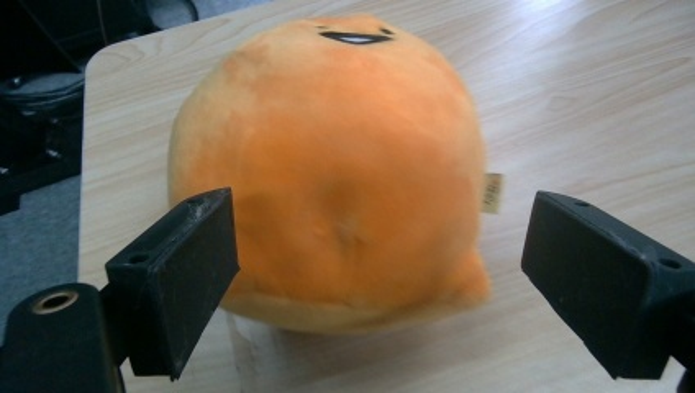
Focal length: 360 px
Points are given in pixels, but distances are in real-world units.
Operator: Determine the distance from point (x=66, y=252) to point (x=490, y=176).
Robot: 42.6 in
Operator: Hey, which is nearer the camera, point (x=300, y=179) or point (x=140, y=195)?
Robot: point (x=300, y=179)
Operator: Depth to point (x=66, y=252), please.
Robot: 35.8 in
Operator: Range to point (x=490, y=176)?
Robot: 8.1 in
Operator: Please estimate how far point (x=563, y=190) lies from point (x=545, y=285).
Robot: 5.2 in
